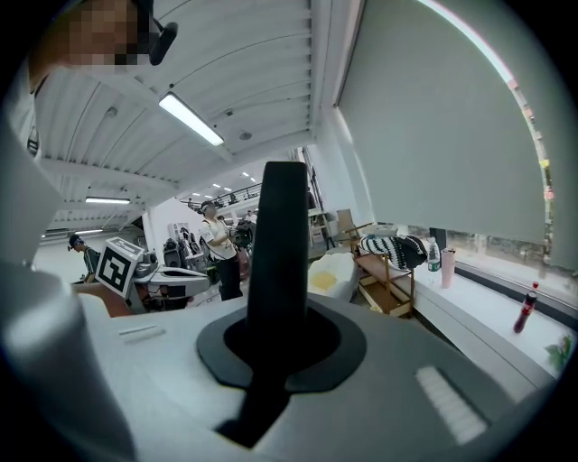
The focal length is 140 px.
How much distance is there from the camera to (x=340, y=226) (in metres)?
2.729

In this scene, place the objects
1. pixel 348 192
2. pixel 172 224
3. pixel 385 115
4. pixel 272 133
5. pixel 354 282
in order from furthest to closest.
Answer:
pixel 172 224 → pixel 272 133 → pixel 348 192 → pixel 354 282 → pixel 385 115

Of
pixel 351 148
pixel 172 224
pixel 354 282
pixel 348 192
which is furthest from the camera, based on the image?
pixel 172 224

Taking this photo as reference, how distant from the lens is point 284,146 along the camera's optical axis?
2811 millimetres

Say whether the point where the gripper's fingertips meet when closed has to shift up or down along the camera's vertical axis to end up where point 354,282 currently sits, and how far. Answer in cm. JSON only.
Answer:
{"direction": "down", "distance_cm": 53.3}

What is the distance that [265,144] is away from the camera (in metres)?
2.827

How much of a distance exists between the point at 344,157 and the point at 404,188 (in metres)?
0.990

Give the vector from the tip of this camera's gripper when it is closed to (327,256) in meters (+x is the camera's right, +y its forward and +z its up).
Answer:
(0.591, 1.894, -0.392)

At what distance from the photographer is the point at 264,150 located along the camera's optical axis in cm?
285.4

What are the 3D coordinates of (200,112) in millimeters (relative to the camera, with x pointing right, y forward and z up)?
(-1288, 1409, 1673)

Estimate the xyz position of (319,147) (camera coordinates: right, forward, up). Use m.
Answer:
(0.665, 2.703, 1.754)

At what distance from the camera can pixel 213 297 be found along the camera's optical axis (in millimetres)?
2296

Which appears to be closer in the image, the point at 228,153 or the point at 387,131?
the point at 387,131

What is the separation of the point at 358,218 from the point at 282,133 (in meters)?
2.371

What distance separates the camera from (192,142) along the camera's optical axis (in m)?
1.997

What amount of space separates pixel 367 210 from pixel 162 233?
6.686m

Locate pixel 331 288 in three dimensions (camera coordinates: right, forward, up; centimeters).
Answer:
(46.7, 137.3, -66.3)

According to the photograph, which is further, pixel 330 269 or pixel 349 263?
pixel 330 269

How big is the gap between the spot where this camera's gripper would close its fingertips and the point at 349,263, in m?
1.565

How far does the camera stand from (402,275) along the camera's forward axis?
0.836 meters

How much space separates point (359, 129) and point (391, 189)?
839 millimetres

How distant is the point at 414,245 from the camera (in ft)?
2.452

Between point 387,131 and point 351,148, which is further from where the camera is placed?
point 351,148

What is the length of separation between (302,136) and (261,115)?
1.151 meters

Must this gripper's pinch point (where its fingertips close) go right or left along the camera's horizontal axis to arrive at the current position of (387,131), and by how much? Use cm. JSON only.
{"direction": "right", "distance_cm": 90.1}

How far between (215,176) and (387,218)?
363.2 centimetres

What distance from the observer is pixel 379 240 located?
2.937 feet
